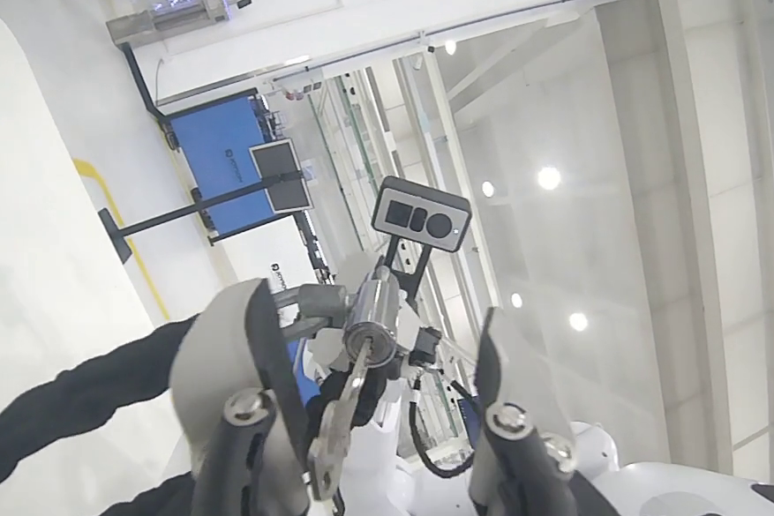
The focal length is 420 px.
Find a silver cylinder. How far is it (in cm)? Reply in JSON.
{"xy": [373, 315], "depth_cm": 14.8}
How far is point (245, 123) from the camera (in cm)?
421.0
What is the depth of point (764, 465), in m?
4.356
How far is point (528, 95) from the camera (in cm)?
473.0
